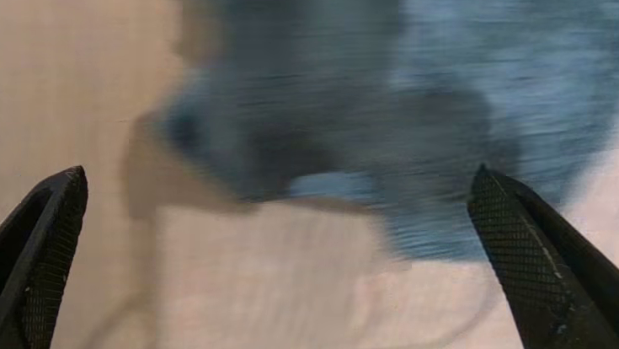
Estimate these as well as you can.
[request] Which sits in front relative to the camera, the spot at pixel (435, 324) or the spot at pixel (507, 148)?
[reply] the spot at pixel (507, 148)
[request] Which sits in front relative to the camera, the spot at pixel (577, 211) or the spot at pixel (75, 21)?
[reply] the spot at pixel (75, 21)
[request] Give me the depth of the spot at pixel (317, 193). No need to be exact.
[reply] about 226 millimeters
[request] Determine whether the spot at pixel (121, 249) is located at a distance greater than 100 millimeters from the camera.
[reply] yes
[request] What's the distance to the spot at pixel (158, 189) from the camera position? No need to be exact.
[reply] about 222 millimeters
